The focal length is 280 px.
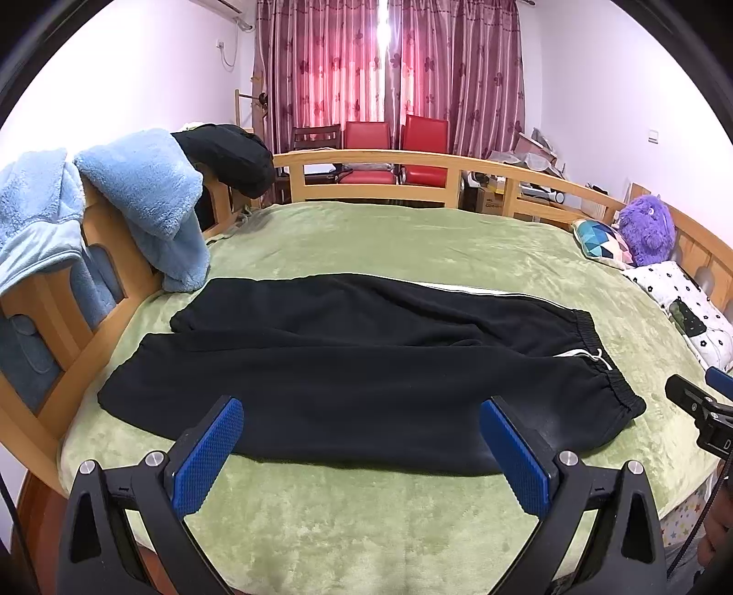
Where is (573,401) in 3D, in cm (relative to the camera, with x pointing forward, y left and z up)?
(35.0, -34.2, -13.3)

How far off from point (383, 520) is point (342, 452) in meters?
0.10

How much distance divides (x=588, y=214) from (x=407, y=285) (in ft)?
5.20

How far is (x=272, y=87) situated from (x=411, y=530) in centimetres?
281.5

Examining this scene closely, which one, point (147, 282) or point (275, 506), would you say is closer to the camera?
point (275, 506)

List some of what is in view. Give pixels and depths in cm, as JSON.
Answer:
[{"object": "pants", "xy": [367, 371], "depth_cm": 41.6}]

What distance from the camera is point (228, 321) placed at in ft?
1.71

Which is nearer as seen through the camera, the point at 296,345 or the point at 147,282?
the point at 296,345

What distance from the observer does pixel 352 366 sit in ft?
1.38

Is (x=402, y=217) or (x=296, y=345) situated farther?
(x=402, y=217)

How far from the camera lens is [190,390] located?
1.257 ft

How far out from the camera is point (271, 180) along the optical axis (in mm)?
859

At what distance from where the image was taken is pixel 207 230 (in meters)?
0.86

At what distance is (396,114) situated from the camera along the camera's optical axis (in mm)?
1852

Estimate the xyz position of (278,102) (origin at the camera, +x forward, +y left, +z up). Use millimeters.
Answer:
(1829, 722, 1876)

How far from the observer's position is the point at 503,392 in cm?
37.1

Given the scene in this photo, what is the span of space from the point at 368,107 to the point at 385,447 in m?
2.46

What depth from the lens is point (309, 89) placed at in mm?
1767
